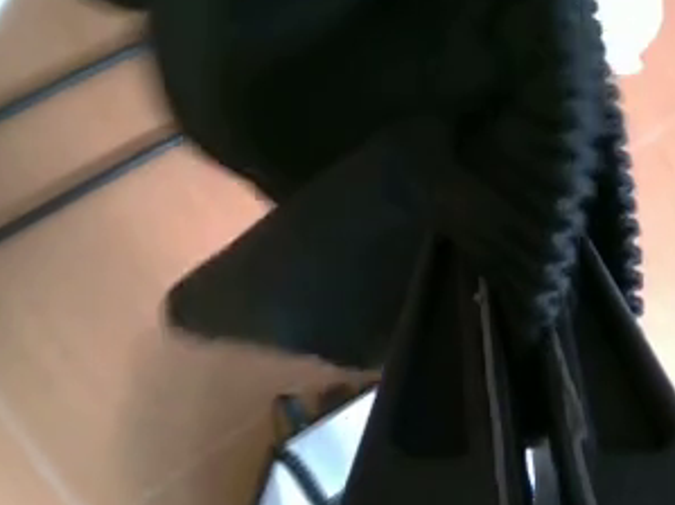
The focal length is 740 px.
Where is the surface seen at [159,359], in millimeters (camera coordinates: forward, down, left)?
(1245, 174, 282)

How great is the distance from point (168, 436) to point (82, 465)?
13.1cm

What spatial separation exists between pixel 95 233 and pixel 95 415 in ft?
0.954

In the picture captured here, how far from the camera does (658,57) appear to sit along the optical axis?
1.464m

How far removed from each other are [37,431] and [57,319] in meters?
0.175

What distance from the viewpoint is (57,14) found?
1.289m

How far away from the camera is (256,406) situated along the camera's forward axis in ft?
4.126

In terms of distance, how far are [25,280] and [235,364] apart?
0.347 metres

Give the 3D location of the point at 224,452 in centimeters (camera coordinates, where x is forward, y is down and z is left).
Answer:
(124.0, 32.7, 17.9)

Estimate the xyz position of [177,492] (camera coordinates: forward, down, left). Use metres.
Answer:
(1.221, 0.385, 0.251)

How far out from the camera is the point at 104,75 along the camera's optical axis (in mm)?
1287

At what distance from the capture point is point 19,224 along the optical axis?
48.65 inches

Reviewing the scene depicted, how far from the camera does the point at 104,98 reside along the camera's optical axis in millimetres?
1282

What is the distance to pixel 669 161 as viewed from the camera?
1.436 m

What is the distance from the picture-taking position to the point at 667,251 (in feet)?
4.618

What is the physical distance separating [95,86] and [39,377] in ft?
1.564

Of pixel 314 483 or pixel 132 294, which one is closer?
pixel 314 483

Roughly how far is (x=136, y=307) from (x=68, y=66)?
41.0 cm

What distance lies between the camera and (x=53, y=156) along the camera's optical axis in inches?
49.57
